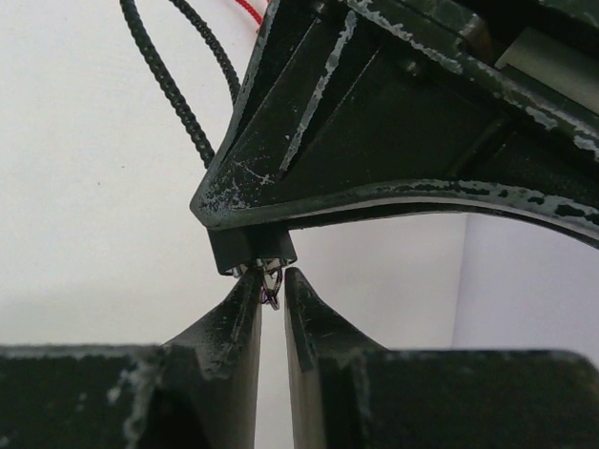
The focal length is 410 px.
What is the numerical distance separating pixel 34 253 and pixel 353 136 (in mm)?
274

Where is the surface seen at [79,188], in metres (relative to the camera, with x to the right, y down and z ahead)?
(-0.164, -0.027, 0.296)

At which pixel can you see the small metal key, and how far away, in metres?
(271,280), 0.138 metres

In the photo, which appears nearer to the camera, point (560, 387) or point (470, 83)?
point (560, 387)

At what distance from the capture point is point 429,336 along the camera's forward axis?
26.59 inches

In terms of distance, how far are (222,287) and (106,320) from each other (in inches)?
4.33

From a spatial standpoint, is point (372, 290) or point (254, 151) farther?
point (372, 290)

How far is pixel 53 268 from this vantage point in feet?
0.955

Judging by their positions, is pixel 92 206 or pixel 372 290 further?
pixel 372 290

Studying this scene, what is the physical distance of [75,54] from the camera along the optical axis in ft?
0.927

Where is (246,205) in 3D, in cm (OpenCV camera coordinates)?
(-1.6, -0.6, 12.3)

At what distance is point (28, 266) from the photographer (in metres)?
0.280

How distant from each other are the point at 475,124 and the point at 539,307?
651 mm

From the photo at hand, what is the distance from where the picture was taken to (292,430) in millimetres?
486

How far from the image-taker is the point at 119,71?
30.4 cm

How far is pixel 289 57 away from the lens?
0.113m

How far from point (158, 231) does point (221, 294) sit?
0.300 feet

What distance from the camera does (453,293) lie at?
70.8 centimetres
